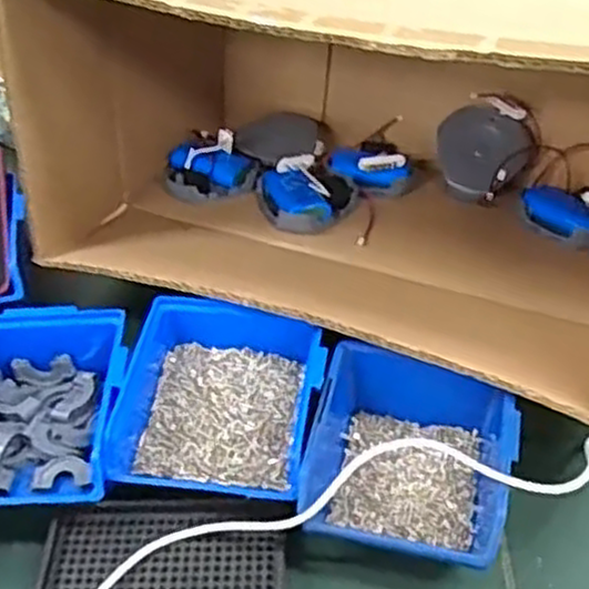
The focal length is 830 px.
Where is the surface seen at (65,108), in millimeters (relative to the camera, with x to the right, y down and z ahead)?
(-163, -133, 587)

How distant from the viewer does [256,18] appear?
0.44 metres

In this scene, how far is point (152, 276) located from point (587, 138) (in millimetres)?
371

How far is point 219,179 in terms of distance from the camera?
2.306 feet

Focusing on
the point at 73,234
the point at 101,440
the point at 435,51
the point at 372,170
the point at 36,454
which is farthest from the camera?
the point at 372,170

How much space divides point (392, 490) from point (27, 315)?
0.27 metres

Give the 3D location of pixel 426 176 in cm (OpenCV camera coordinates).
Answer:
(11.7, -10.4, 73.0)

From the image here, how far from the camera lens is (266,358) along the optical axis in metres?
0.57

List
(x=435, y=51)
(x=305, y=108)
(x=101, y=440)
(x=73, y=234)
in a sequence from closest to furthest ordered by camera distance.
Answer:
(x=435, y=51) < (x=101, y=440) < (x=73, y=234) < (x=305, y=108)

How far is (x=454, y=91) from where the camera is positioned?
71.7 cm

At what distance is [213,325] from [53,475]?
5.61 inches

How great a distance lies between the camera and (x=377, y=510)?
50.5 centimetres

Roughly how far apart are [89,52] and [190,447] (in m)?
0.29

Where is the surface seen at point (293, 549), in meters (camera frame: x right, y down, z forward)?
(-0.001, 0.146, 0.488)

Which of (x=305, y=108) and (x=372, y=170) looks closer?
(x=372, y=170)

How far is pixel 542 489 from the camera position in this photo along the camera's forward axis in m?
0.45

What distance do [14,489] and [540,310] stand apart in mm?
373

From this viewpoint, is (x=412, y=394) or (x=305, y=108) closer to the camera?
(x=412, y=394)

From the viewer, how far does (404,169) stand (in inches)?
27.62

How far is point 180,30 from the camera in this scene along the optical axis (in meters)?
0.69

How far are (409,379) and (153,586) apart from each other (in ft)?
0.67

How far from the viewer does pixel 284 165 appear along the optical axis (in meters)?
0.70

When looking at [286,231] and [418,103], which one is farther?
[418,103]
